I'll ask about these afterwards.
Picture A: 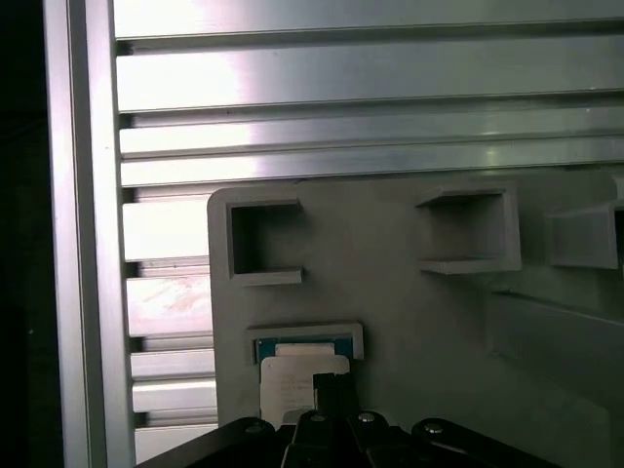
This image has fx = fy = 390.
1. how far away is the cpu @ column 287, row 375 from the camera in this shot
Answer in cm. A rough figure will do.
About 18 cm
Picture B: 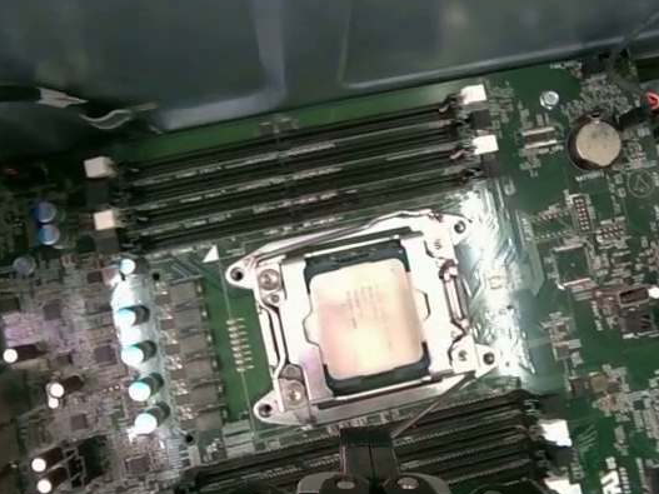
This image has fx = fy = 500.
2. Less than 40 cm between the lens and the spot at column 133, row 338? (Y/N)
Y
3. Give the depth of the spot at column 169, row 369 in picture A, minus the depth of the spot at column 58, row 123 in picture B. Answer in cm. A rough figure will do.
3 cm
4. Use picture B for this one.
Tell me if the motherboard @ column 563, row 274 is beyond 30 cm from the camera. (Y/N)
N
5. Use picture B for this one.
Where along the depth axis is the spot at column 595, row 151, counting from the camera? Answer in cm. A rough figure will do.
About 21 cm
